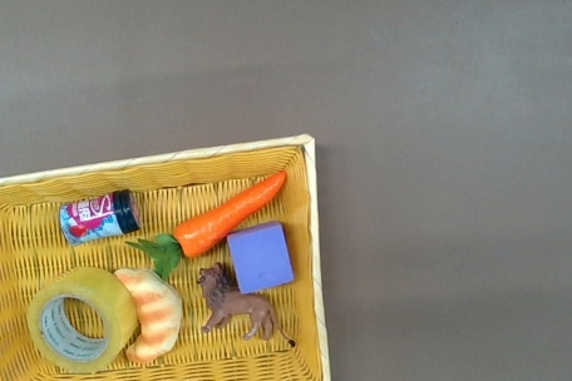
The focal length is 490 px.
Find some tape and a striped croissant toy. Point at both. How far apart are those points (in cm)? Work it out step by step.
Tape: pixel (60, 344), depth ≈ 55.7 cm
Striped croissant toy: pixel (158, 303), depth ≈ 54.9 cm
Difference in the image plane ≈ 12.4 cm
Depth difference = 55.7 − 54.9 = 0.8 cm
Total distance = √(difference in the image plane² + depth difference²) = √(12.4² + 0.8²) = 12.4 cm
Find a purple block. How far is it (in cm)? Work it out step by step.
Position in the image: (259, 250)
Edge pixels: (253, 227), (268, 288)
Apparent size = √((268 − 253)² + (288 − 227)²) = 63 px
Actual size ≈ 6.7 cm
Depth = focal length × actual size / apparent size = 490 × 6.7 / 63 = 52.1 cm
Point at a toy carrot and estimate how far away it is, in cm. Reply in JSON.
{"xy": [197, 234], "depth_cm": 53.2}
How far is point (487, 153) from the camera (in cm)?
55.5
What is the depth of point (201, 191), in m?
0.562
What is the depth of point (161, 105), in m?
0.546
